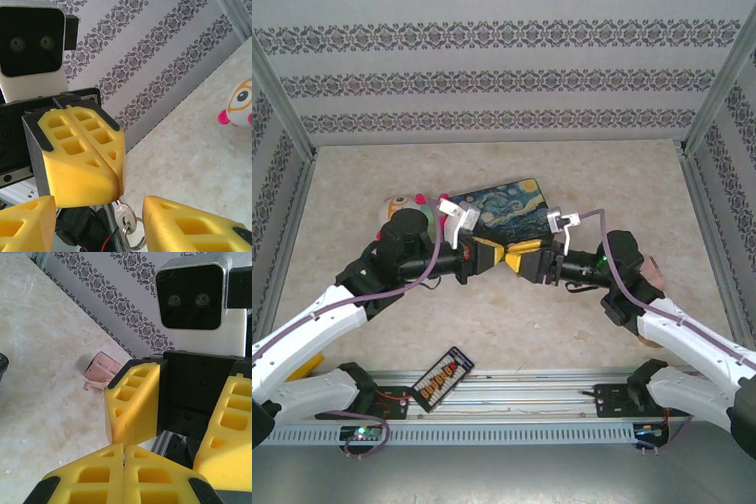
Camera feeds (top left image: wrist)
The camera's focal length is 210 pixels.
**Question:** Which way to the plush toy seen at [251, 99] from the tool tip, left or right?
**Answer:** right

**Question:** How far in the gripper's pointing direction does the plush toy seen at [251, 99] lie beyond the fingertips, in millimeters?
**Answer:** 293

